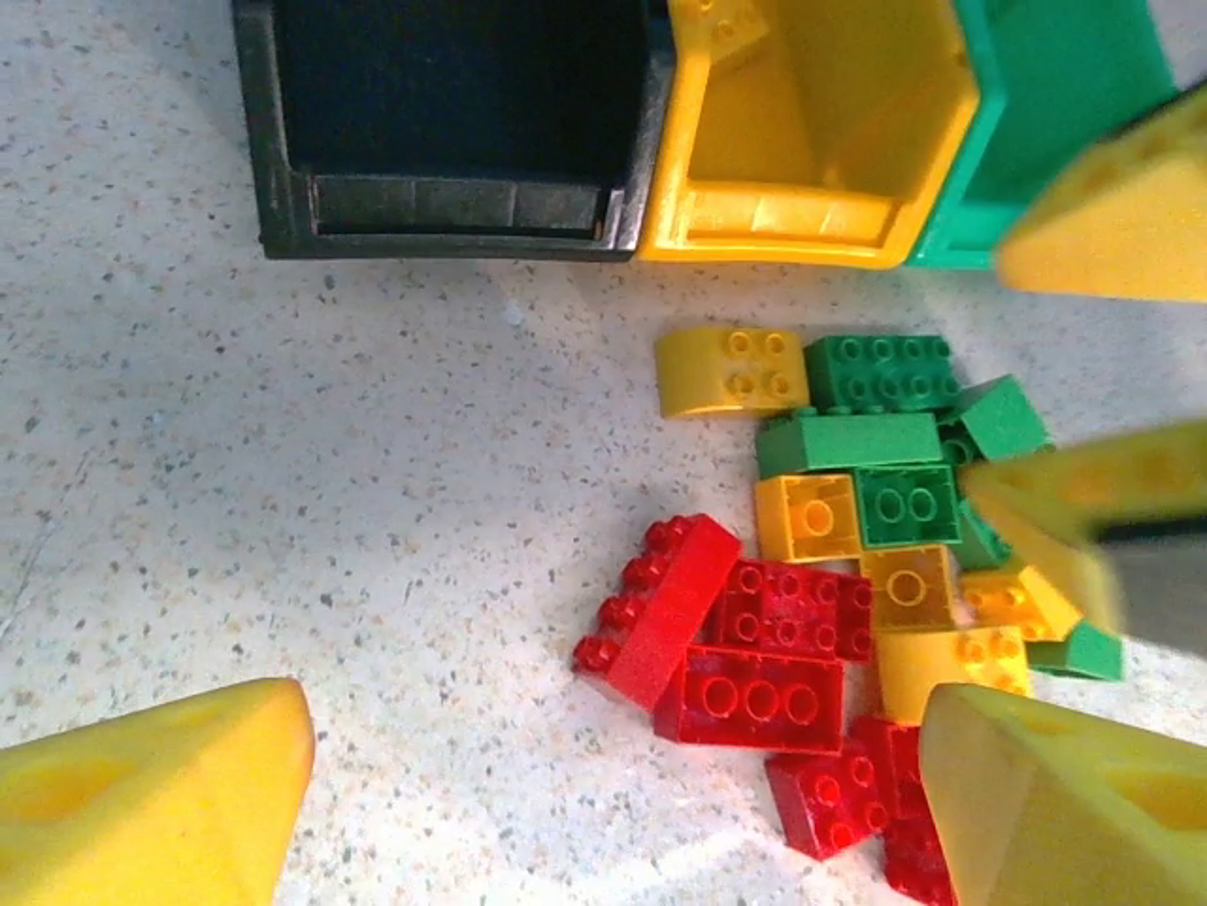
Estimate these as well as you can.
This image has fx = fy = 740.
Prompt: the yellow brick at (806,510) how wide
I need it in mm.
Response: 36

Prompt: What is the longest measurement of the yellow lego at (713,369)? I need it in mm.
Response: 59

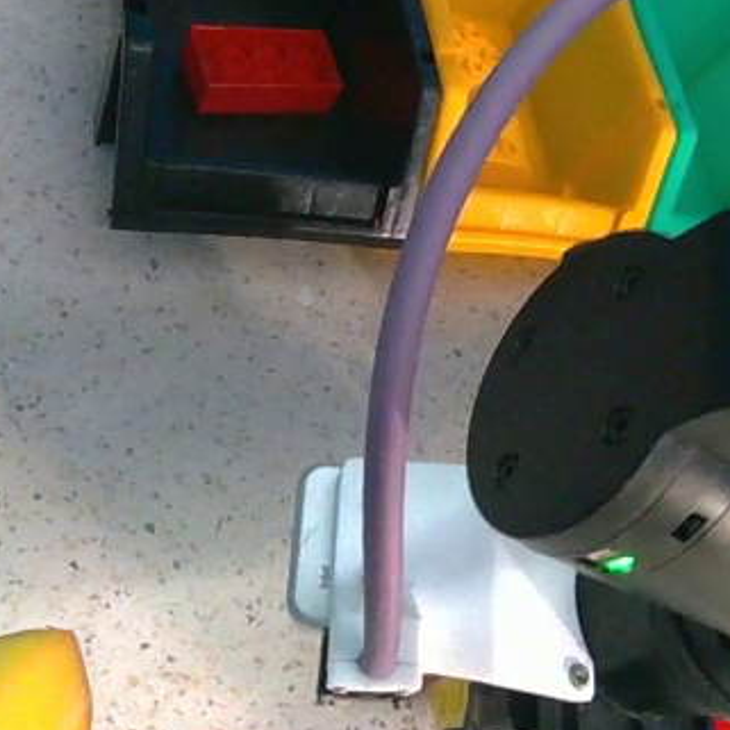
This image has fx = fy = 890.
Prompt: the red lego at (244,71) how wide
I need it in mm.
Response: 37

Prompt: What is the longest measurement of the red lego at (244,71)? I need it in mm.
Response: 66

